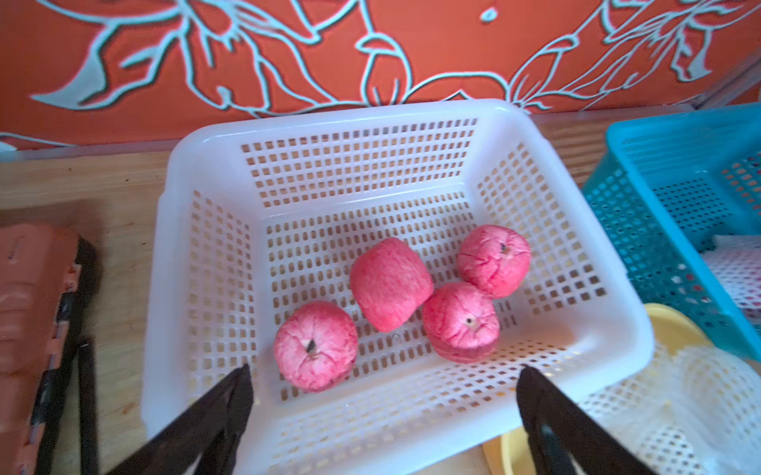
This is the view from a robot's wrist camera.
Is the target, the yellow tray at [677, 333], left or right of where the fingers are?
=> right
For alignment with the white basket at [283, 195], what lateral step should the arm take?
=> 11.4 cm left
Distance of the white basket at [283, 195] from the lens?
=> approx. 30.2 cm
